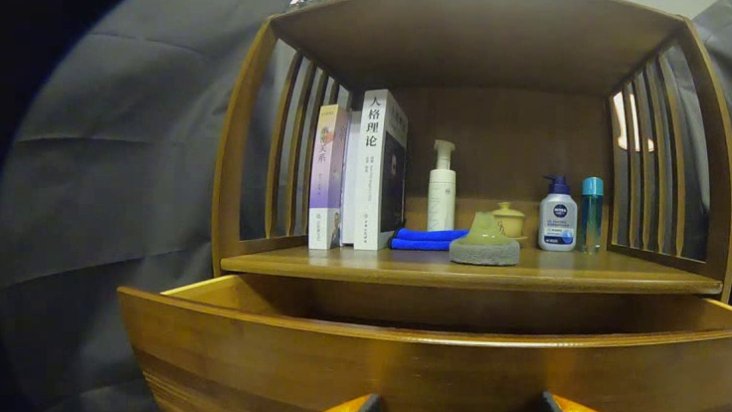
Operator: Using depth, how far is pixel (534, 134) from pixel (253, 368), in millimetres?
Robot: About 604 mm, straight-line.
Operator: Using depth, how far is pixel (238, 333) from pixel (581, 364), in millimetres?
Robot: About 177 mm, straight-line.
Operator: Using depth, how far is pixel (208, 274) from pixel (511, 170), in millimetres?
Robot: About 828 mm, straight-line.
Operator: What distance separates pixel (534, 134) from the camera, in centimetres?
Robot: The camera is 55.0 cm from pixel (534, 134).
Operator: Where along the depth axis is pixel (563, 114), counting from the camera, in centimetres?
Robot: Close to 53.2 cm.
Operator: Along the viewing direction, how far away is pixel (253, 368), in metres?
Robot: 0.156 m, roughly.
